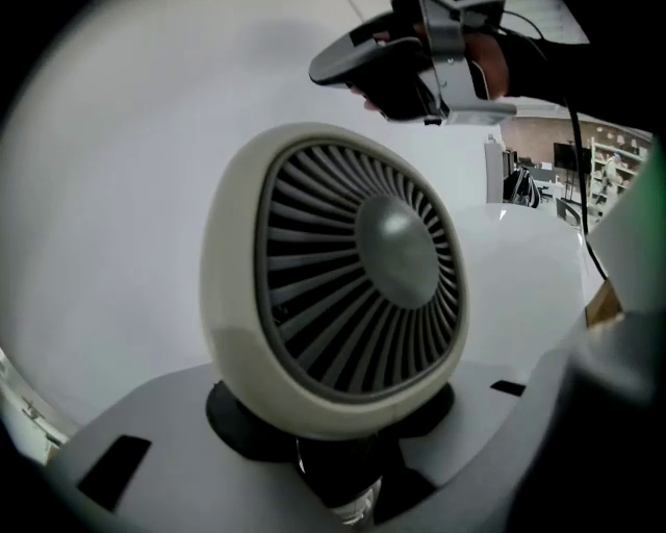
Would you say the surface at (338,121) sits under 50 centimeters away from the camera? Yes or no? yes
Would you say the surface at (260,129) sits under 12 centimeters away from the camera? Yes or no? no
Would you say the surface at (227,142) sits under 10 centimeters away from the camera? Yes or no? no
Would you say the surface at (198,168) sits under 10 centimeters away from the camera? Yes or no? no
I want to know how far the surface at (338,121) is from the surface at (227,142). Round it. 26 centimeters
